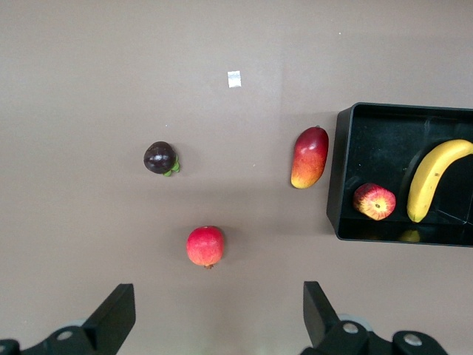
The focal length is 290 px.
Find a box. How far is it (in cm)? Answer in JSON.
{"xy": [344, 177], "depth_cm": 50.1}
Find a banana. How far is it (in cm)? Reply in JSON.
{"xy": [432, 177], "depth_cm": 54.4}
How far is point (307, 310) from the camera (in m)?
0.142
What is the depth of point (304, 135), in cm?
53.7
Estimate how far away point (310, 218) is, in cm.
60.9
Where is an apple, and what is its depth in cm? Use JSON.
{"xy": [373, 201], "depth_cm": 53.8}
